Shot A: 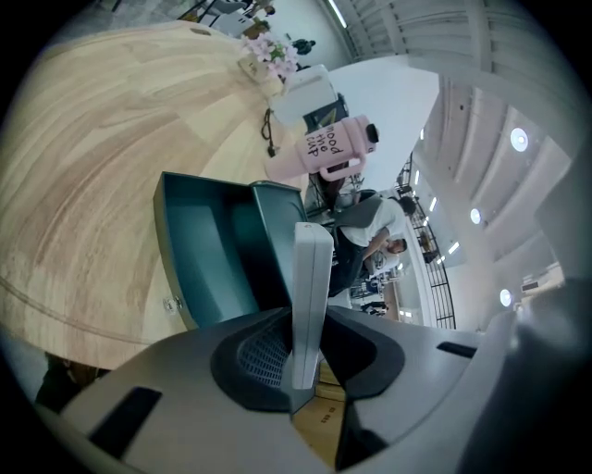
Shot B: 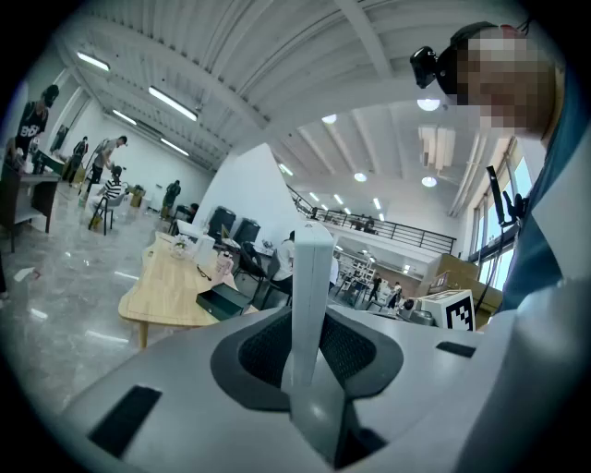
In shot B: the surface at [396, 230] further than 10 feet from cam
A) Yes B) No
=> A) Yes
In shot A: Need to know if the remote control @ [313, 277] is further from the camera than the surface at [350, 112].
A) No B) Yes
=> A) No
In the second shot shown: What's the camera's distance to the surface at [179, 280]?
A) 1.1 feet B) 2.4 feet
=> B) 2.4 feet
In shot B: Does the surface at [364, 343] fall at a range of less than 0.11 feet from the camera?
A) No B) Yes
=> A) No
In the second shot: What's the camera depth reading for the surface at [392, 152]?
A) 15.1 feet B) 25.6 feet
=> A) 15.1 feet
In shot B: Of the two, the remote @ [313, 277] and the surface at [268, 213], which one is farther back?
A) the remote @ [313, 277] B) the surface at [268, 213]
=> B) the surface at [268, 213]
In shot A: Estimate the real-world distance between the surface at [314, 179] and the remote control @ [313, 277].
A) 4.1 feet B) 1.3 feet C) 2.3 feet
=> A) 4.1 feet
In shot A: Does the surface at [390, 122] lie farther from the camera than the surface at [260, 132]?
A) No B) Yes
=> B) Yes
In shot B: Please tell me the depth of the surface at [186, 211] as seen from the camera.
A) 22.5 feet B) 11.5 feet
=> B) 11.5 feet
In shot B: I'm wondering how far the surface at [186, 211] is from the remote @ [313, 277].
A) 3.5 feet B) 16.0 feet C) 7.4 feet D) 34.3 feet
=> B) 16.0 feet
